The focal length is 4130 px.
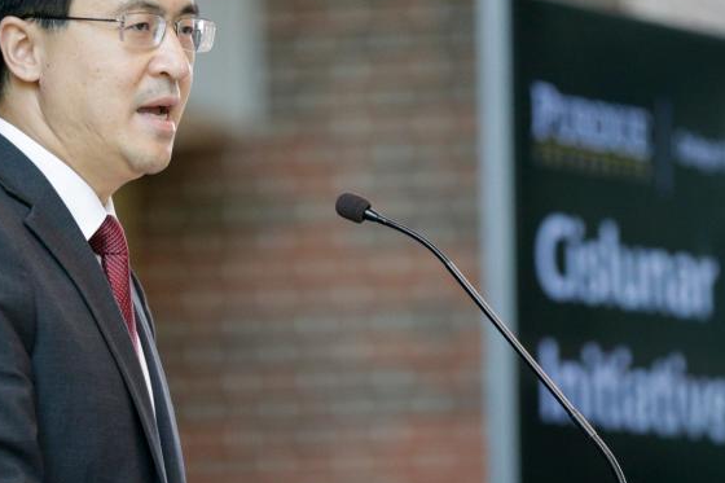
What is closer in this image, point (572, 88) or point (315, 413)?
point (572, 88)

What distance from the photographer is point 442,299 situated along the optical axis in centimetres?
1390

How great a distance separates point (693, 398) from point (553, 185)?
714mm

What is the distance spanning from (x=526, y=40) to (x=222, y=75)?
5380 millimetres

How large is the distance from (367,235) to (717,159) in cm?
451

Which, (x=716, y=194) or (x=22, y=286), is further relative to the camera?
(x=716, y=194)

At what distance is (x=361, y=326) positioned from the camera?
46.0 ft

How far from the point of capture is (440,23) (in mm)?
14073

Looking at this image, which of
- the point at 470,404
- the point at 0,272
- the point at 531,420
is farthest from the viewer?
the point at 470,404

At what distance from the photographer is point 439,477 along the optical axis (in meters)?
13.8

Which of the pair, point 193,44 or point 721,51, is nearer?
point 193,44

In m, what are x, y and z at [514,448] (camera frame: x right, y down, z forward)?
(0.31, 0.42, 8.45)

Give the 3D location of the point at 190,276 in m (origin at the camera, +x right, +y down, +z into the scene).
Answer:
(-0.60, 0.12, 14.46)

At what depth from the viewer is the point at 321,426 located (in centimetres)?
1403

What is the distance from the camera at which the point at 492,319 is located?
5.17m

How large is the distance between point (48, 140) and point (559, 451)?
3.85 m

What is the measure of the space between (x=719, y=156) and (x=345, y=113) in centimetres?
469

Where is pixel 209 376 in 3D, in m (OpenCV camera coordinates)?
(-0.53, 0.47, 14.31)

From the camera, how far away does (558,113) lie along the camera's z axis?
8.91m

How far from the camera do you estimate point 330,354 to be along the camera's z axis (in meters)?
14.1

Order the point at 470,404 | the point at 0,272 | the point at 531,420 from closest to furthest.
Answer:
1. the point at 0,272
2. the point at 531,420
3. the point at 470,404

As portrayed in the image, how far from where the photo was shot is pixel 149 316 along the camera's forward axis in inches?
216

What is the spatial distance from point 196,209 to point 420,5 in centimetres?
112
